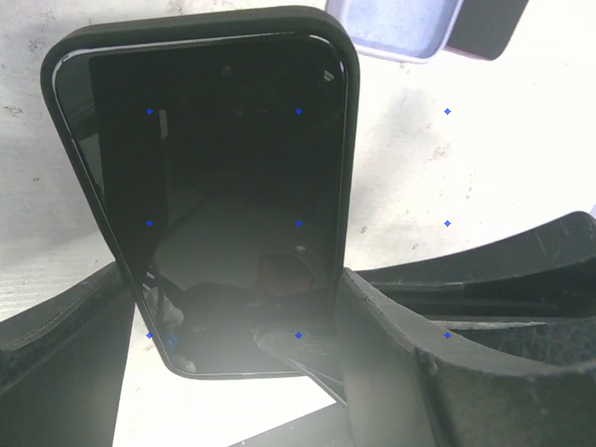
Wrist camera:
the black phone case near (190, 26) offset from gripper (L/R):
Left: 7 mm
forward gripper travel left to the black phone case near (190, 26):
6 mm
